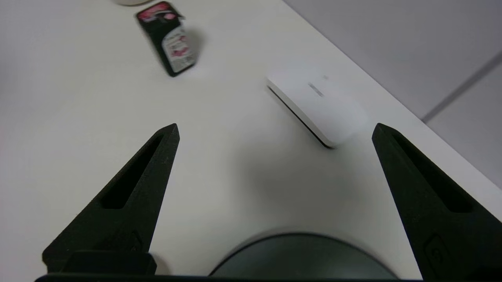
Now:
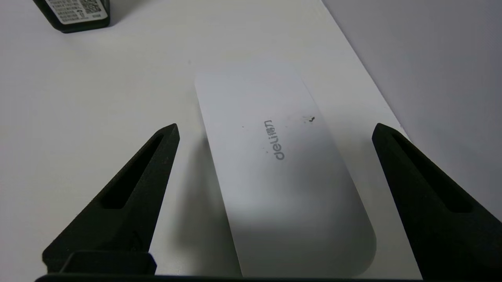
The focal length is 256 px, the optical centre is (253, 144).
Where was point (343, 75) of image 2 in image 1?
[323, 52]
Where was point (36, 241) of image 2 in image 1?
[224, 173]
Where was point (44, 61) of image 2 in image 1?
[165, 96]
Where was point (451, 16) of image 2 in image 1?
[367, 17]
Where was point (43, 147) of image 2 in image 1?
[197, 136]
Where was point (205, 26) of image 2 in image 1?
[237, 47]
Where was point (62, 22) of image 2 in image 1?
[174, 71]
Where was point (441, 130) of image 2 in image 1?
[379, 66]
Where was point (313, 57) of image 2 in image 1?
[303, 47]
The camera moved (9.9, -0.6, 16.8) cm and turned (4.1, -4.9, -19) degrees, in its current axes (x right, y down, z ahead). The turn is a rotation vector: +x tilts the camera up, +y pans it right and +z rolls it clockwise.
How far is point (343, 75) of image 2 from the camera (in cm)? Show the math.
Match in image 1: (323, 52)
Lens distortion: small
With the camera's turn undone = (323, 52) rotated by (-4.1, 4.9, 19) degrees = (369, 101)
Disparity in x = 369 − 343 = 26 px
Pixels from centre = 369 − 253 = 116 px
Depth = (focal length × move right − pixels from centre × move ahead) ÷ disparity = (256 × 9.9 − 116 × 16.8) ÷ 26 = (2534.4 − 1948.8) ÷ 26 = 585.6 ÷ 26 = 22.5 cm
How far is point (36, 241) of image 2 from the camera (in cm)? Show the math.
Match in image 1: (224, 173)
Lens distortion: small
With the camera's turn undone = (224, 173) rotated by (-4.1, 4.9, 19) degrees = (235, 184)
Disparity in x = 235 − 36 = 199 px
Pixels from centre = 235 − 253 = -18 px
Depth = (focal length × move right − pixels from centre × move ahead) ÷ disparity = (256 × 9.9 − (-18) × 16.8) ÷ 199 = (2534.4 − (-302.4)) ÷ 199 = 2836.8 ÷ 199 = 14.3 cm
